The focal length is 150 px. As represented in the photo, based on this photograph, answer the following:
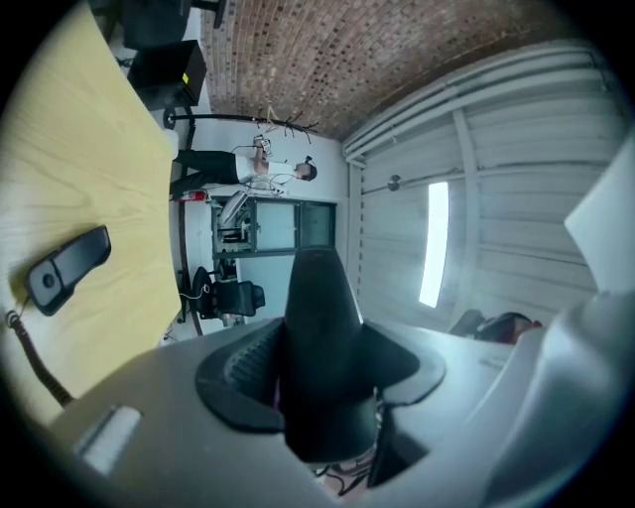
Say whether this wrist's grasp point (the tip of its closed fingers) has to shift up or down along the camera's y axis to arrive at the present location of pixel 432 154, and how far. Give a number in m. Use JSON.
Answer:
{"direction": "up", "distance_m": 1.196}

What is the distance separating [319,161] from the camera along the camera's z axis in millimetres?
2351

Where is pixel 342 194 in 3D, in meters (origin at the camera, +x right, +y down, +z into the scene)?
(0.416, -0.965, 2.605)

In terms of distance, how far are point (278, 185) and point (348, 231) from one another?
5.281 feet

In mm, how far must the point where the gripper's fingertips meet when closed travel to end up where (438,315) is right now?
2033

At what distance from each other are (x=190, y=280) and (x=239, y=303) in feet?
2.89

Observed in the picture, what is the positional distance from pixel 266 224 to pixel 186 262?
138.1 cm

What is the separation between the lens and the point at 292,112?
1644 mm

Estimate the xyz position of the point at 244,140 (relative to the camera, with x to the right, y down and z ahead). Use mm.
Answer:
(-1120, -1611, 1812)

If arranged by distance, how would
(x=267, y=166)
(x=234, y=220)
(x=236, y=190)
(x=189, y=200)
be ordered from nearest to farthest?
(x=267, y=166) < (x=189, y=200) < (x=236, y=190) < (x=234, y=220)

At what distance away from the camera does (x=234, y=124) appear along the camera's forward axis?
1.70 metres

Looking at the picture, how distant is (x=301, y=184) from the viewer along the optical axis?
227.0cm

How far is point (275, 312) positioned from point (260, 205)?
195.8 centimetres

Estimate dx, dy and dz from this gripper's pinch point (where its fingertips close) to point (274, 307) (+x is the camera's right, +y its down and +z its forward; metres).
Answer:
(-0.861, 1.055, 2.532)

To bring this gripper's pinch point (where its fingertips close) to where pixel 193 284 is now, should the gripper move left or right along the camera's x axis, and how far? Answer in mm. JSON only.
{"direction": "left", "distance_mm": 1362}

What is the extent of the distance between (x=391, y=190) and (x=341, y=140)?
162.5 cm

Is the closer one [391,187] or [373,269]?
[391,187]

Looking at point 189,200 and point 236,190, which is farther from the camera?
point 236,190

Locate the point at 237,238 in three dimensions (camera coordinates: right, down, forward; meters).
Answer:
(-1.375, -0.161, 2.324)

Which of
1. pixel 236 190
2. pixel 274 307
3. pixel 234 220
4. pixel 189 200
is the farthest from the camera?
pixel 274 307

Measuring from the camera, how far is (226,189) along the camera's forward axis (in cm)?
183.2

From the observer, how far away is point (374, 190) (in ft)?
7.63

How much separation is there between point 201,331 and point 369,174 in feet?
12.55

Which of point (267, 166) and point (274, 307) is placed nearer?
point (267, 166)

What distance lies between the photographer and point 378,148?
83.58 inches

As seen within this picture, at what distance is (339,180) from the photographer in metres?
2.55

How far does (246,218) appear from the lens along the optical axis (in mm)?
2328
